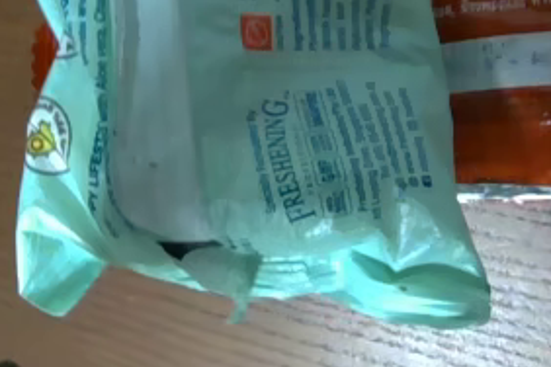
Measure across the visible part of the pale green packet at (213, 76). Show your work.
Physical size ≈ 6.1 cm
Edges: (49, 76), (442, 76)
Apparent size = 442 - 49 = 393 px
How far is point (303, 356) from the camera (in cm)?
16.4
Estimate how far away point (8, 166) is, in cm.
18.7
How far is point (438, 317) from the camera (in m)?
0.094
